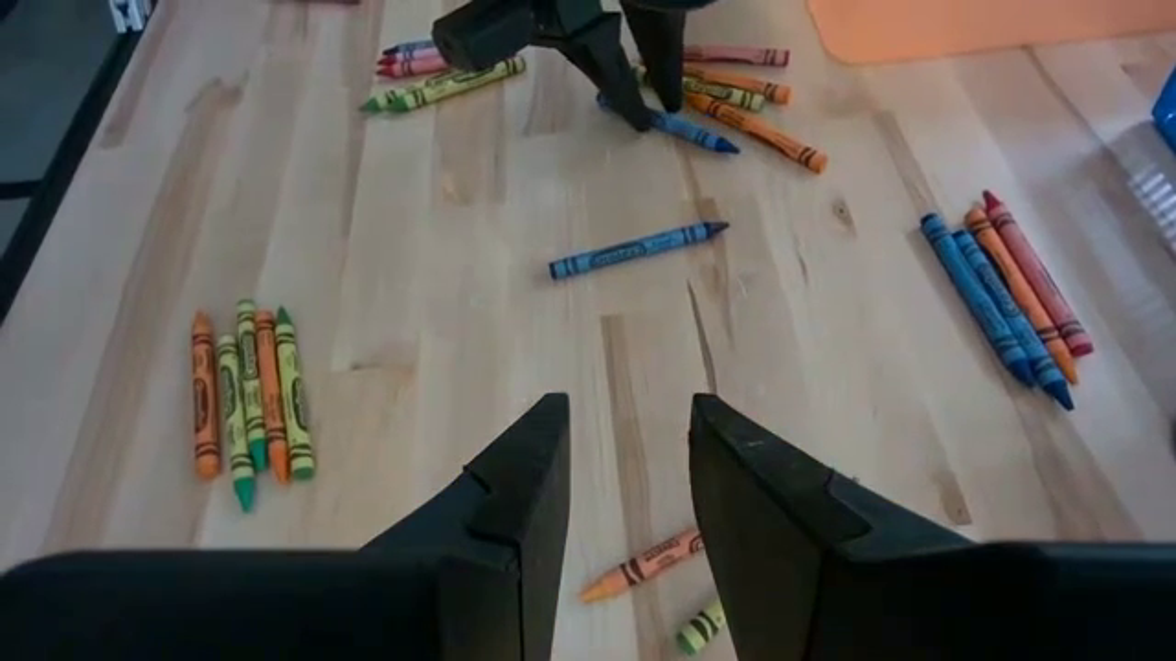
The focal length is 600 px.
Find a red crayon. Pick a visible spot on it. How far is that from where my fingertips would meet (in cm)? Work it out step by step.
Where the fingertips would meet: pixel (643, 428), depth ~ 10.9 cm
Red crayon: pixel (1042, 285), depth ~ 26.1 cm
Forward = object depth - fingertip depth = 26.1 - 10.9 = 15.2 cm
Right of the fingertips ~ 19.1 cm
Down from the fingertips ~ -3.7 cm
Total distance = sqrt(forward**2 + right**2 + down**2) = sqrt(15.2**2 + 19.1**2 + (-3.7)**2) = 24.7 cm
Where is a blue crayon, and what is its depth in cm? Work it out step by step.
Location: (1015, 358)
Edges: (926, 218), (1031, 386)
Size in the image = sqrt((1031 - 926)**2 + (386 - 218)**2) = 198 px
True size ~ 8.9 cm
Depth = focal length * true size / size in the image = 600 * 8.9 / 198 = 27.0 cm
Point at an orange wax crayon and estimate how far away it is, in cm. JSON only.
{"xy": [680, 548], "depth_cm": 22.4}
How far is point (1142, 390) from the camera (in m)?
0.241
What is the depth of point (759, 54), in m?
0.358
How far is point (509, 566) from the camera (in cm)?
5.3
